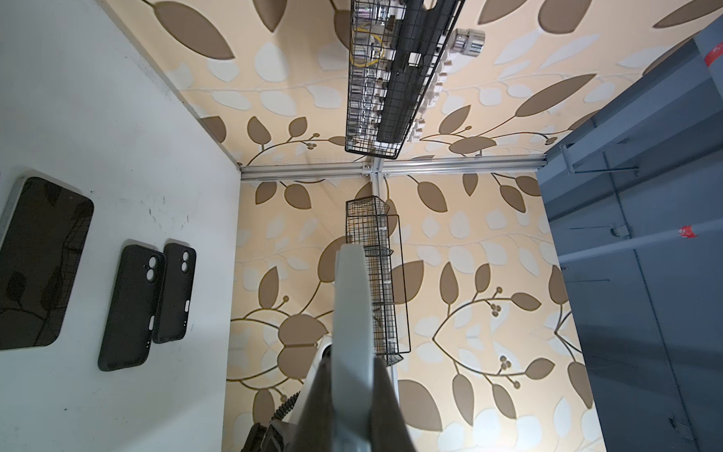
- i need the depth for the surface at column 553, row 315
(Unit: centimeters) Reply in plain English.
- Estimated at 78.1 cm.
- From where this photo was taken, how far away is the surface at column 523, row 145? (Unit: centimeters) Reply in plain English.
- The depth is 81.6 cm.
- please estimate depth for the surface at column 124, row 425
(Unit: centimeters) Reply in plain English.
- 35.2 cm from the camera.
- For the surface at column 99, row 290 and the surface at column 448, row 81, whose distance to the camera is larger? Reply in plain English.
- Looks like the surface at column 448, row 81.
